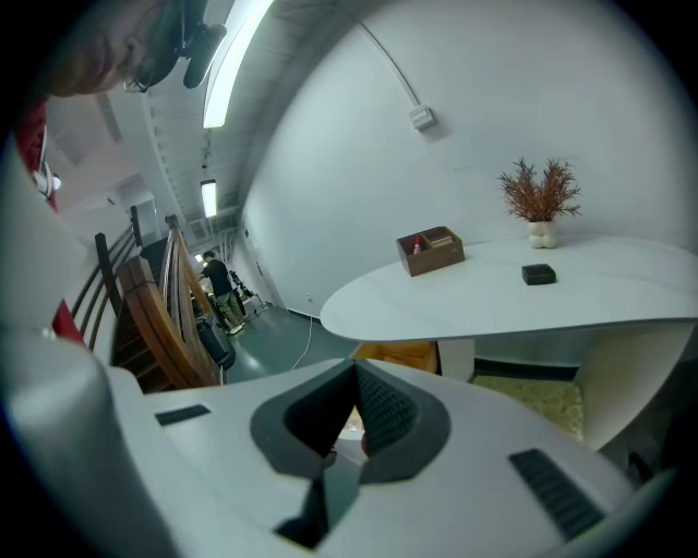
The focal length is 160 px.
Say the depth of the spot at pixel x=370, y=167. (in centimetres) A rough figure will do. 79 centimetres
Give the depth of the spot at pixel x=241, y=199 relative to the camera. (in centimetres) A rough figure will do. 257 centimetres
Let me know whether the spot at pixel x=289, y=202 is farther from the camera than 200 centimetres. no
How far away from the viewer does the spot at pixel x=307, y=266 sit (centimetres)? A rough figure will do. 173 centimetres
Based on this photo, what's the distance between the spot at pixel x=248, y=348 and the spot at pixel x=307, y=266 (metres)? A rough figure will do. 1.59 metres
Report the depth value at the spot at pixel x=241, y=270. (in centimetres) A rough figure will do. 456 centimetres
